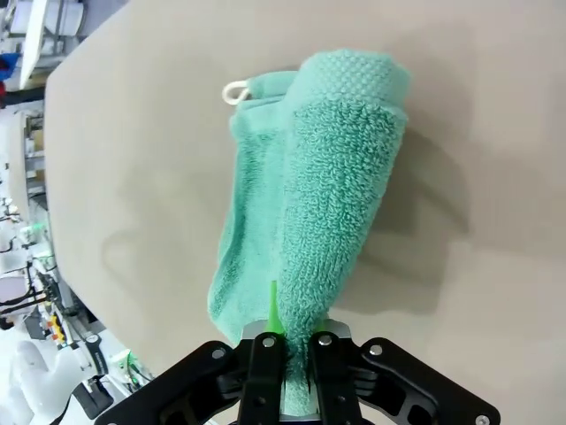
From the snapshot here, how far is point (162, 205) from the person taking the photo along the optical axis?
13.86 inches

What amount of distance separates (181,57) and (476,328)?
35.2 cm

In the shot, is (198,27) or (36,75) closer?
(198,27)

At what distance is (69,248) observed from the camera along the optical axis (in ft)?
2.20

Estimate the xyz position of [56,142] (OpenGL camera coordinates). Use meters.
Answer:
(-0.563, 0.188, -0.636)

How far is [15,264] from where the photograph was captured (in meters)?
1.36

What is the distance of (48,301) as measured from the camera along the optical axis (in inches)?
66.89

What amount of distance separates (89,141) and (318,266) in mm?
522

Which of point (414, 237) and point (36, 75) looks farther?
point (36, 75)

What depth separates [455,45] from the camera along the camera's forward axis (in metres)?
0.15

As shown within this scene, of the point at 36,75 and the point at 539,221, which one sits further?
the point at 36,75

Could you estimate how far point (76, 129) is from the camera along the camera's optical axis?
520 mm

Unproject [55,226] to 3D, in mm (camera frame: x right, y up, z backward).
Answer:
(-648, -22, -747)

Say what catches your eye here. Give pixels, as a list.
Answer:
- towel [327, 177]

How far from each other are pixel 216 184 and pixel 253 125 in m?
0.09

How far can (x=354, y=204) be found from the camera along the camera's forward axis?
0.12 m

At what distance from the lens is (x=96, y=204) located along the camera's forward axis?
1.609ft

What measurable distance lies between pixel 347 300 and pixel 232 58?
22.2 centimetres
